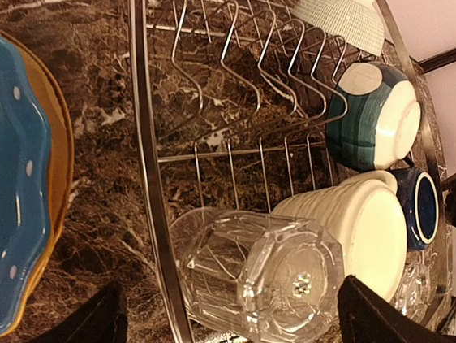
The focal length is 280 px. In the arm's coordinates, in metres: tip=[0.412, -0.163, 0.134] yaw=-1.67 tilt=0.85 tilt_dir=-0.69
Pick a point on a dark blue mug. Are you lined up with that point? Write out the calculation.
Dark blue mug: pixel (416, 194)
Spot straight below the gripper: (145, 257)
Offset right in the picture ≈ 0.199 m
Offset up in the picture ≈ 0.039 m
Picture right, in the arm's axes = (cos(yaw), sin(yaw)) = (cos(-1.67), sin(-1.67)) = (-0.099, -0.995)
Picture up, in the arm's axes = (-sin(yaw), cos(yaw)) = (0.995, -0.099)
Move = offset right × picture right + offset up × picture up = 0.199 × (-0.099, -0.995) + 0.039 × (0.995, -0.099) = (0.019, -0.202) m
New position = tip + move = (0.412, -0.163) + (0.019, -0.202) = (0.431, -0.365) m
Length of the move = √(0.019² + (-0.202)²) = 0.203 m
Lined up (within 0.02 m)? 0.203 ≥ 0.02, so no
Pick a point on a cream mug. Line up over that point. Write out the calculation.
Cream mug: pixel (359, 210)
Spot straight below the gripper: (145, 257)
Offset right in the picture ≈ 0.096 m
Offset up in the picture ≈ 0.030 m
Picture right, in the arm's axes = (cos(yaw), sin(yaw)) = (cos(-1.67), sin(-1.67)) = (-0.099, -0.995)
Picture up, in the arm's axes = (-sin(yaw), cos(yaw)) = (0.995, -0.099)
Move = offset right × picture right + offset up × picture up = 0.096 × (-0.099, -0.995) + 0.030 × (0.995, -0.099) = (0.020, -0.098) m
New position = tip + move = (0.412, -0.163) + (0.020, -0.098) = (0.432, -0.261) m
Length of the move = √(0.020² + (-0.098)²) = 0.100 m
Lined up already (within 0.02 m)? 0.100 ≥ 0.02, so no
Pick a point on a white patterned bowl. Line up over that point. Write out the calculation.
White patterned bowl: pixel (341, 9)
Spot straight below the gripper: (145, 257)
Offset right in the picture ≈ 0.141 m
Offset up in the picture ≈ 0.217 m
Picture right, in the arm's axes = (cos(yaw), sin(yaw)) = (cos(-1.67), sin(-1.67)) = (-0.099, -0.995)
Picture up, in the arm's axes = (-sin(yaw), cos(yaw)) = (0.995, -0.099)
Move = offset right × picture right + offset up × picture up = 0.141 × (-0.099, -0.995) + 0.217 × (0.995, -0.099) = (0.202, -0.162) m
New position = tip + move = (0.412, -0.163) + (0.202, -0.162) = (0.614, -0.325) m
Length of the move = √(0.202² + (-0.162)²) = 0.259 m
Lined up already (within 0.02 m)? 0.259 ≥ 0.02, so no
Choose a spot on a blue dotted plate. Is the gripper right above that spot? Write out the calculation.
Blue dotted plate: pixel (12, 136)
Spot straight below the gripper: (145, 257)
Offset right in the picture ≈ -0.094 m
Offset up in the picture ≈ 0.067 m
Picture right, in the arm's axes = (cos(yaw), sin(yaw)) = (cos(-1.67), sin(-1.67)) = (-0.099, -0.995)
Picture up, in the arm's axes = (-sin(yaw), cos(yaw)) = (0.995, -0.099)
Move = offset right × picture right + offset up × picture up = -0.094 × (-0.099, -0.995) + 0.067 × (0.995, -0.099) = (0.076, 0.087) m
New position = tip + move = (0.412, -0.163) + (0.076, 0.087) = (0.488, -0.076) m
Length of the move = √(0.076² + 0.087²) = 0.116 m
Lined up (within 0.02 m)? 0.116 ≥ 0.02, so no
